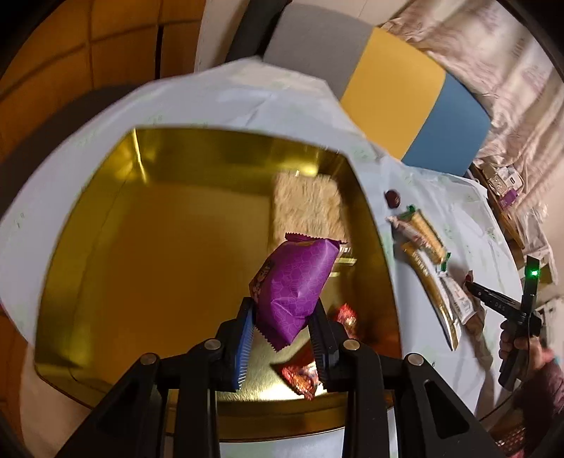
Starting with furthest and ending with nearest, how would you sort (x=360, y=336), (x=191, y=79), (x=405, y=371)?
1. (x=191, y=79)
2. (x=360, y=336)
3. (x=405, y=371)

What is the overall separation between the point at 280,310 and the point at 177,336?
0.319 feet

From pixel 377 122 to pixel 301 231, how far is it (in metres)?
0.836

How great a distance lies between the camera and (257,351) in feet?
0.498

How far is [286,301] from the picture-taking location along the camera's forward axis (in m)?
0.098

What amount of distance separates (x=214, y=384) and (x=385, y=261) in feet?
0.497

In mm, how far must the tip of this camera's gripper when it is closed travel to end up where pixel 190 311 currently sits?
75

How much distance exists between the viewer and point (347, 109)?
0.720 metres

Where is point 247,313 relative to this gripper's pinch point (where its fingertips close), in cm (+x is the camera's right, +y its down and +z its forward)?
(-1.5, -0.3, -2.9)

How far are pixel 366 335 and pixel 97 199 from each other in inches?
10.74

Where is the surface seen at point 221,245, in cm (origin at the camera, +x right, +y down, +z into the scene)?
(-5.2, -0.1, 19.0)

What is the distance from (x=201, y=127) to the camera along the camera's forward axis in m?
0.199

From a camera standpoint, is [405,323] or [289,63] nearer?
[405,323]

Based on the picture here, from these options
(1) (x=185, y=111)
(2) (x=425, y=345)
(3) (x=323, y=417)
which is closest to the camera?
(3) (x=323, y=417)

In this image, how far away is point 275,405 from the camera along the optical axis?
0.132 metres

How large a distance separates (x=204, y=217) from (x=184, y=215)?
0.067 ft

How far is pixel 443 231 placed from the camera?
321 millimetres

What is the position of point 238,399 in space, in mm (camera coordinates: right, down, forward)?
(-30, 111, 129)

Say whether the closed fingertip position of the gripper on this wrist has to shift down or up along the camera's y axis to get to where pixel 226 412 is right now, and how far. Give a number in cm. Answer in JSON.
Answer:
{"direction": "down", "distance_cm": 8.4}

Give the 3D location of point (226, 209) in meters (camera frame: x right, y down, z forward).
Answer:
(-0.053, -0.037, 0.211)

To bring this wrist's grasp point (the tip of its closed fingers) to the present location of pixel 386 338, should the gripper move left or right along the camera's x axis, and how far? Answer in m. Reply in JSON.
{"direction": "right", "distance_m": 0.083}

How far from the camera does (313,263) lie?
0.104m

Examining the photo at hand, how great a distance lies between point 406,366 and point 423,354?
0.607 ft

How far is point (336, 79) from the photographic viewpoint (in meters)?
0.641

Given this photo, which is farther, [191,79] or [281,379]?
[191,79]

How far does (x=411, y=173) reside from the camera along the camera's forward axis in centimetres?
37.2

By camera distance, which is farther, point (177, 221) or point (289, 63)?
point (289, 63)
